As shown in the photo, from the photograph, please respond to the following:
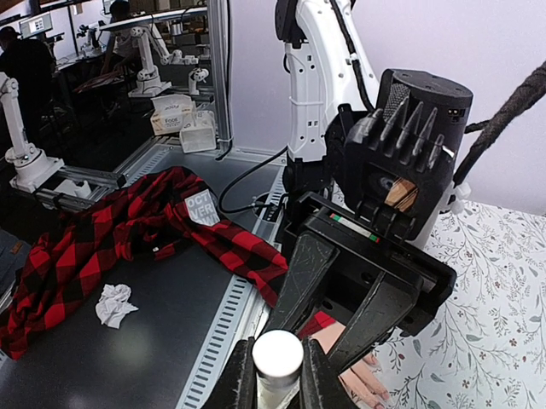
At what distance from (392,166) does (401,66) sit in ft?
1.99

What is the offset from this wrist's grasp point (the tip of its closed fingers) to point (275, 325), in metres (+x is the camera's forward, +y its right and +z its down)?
(0.027, -0.001, 0.002)

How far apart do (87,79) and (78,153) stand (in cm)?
102.6

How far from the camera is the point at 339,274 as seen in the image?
0.15 meters

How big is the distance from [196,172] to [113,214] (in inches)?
10.49

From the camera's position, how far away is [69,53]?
9.109 ft

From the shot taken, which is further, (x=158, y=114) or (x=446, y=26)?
(x=158, y=114)

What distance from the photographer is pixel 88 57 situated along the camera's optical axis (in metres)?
2.53

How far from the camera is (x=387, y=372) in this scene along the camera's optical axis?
0.35m

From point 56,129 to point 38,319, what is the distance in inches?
113.78

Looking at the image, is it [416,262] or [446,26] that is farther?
[446,26]

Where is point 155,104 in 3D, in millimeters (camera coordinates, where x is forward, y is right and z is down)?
(850, -382, -318)

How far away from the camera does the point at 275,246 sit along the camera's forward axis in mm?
532

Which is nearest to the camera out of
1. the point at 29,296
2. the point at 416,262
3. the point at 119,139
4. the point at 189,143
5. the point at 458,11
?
the point at 416,262

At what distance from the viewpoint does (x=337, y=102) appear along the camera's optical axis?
0.903 feet

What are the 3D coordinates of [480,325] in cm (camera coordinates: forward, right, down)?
(38.4, 35.7, 21.2)

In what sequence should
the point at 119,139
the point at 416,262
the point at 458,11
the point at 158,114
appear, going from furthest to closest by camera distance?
the point at 119,139 → the point at 158,114 → the point at 458,11 → the point at 416,262

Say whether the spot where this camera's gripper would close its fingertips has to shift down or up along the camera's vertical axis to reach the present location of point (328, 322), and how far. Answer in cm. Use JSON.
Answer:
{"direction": "down", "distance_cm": 11.5}

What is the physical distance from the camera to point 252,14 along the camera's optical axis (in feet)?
1.82

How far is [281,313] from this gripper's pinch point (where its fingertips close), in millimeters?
30

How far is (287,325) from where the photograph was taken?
0.395 ft

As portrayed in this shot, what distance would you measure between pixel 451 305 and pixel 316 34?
47.3cm

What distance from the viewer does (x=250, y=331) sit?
15.70 inches

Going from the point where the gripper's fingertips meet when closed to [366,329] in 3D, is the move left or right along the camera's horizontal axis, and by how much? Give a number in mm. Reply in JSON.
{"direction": "right", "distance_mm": 39}

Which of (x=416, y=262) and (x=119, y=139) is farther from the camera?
(x=119, y=139)

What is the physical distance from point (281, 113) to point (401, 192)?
655mm

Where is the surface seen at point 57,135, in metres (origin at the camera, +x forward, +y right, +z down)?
(2.393, -2.252, -0.696)
